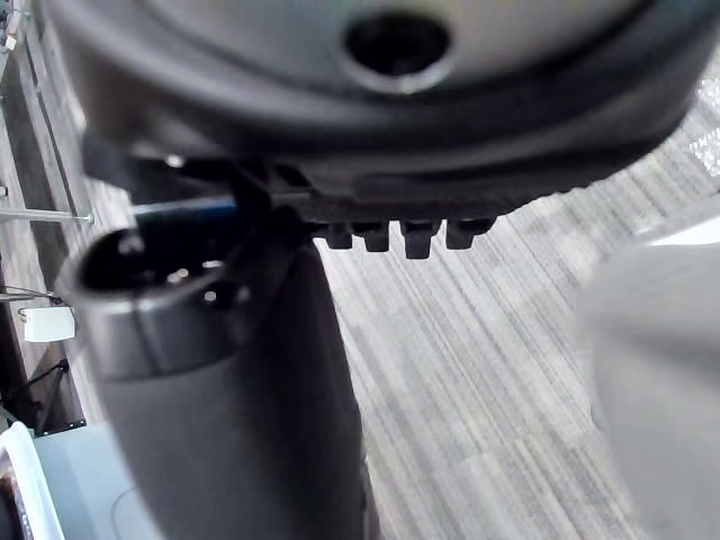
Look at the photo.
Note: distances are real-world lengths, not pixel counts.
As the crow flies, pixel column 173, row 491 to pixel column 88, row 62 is 62 mm.
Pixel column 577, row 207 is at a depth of 566 mm.
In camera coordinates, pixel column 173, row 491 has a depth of 50 mm.
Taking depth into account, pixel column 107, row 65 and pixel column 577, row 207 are 654 mm apart.
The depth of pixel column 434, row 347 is 737 mm.
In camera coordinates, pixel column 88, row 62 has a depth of 45 mm.
